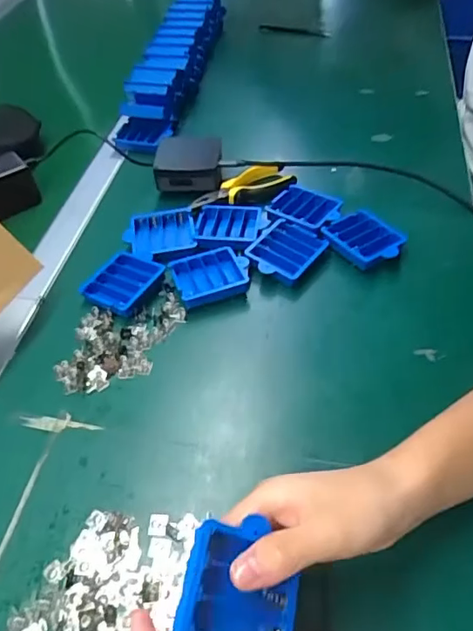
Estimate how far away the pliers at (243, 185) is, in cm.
62.8
